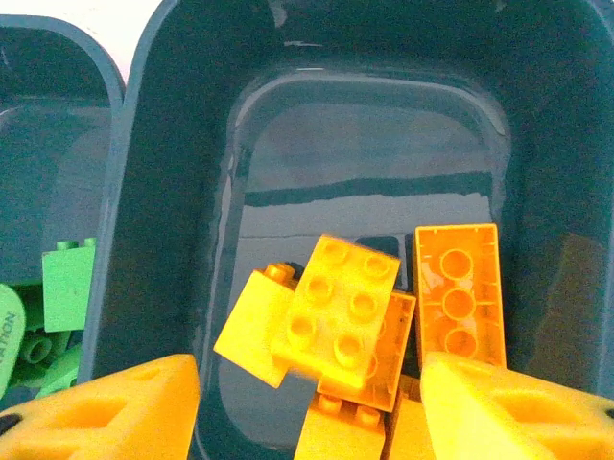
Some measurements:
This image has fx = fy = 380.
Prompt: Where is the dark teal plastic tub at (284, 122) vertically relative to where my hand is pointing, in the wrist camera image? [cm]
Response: 3.7 cm up.

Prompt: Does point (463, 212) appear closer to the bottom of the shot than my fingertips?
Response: No.

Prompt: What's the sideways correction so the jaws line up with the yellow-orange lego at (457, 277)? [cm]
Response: 6.0 cm right.

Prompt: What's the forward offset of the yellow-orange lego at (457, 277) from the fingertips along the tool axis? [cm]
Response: 6.0 cm.

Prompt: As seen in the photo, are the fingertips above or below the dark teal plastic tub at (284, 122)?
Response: Below.

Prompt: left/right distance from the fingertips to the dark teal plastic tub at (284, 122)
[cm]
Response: 1.1 cm left.

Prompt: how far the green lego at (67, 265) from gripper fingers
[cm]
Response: 14.1 cm.

